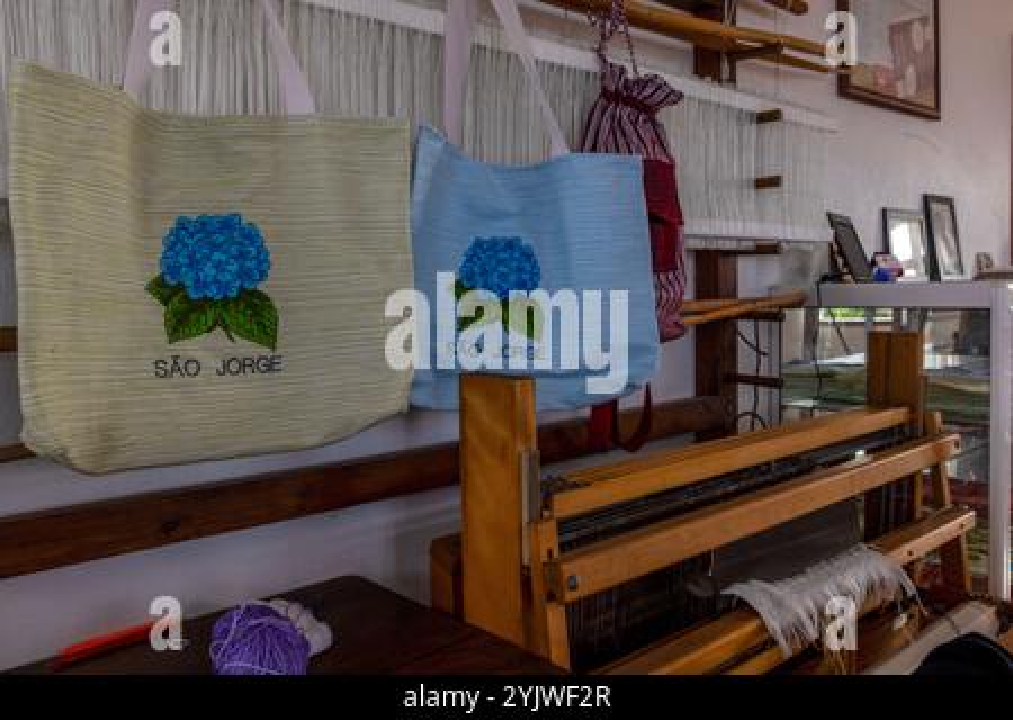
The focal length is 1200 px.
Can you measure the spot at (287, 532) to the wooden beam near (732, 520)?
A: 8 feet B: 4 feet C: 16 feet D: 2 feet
D
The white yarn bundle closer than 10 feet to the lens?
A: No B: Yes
B
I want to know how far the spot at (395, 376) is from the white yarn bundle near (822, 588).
2 feet.
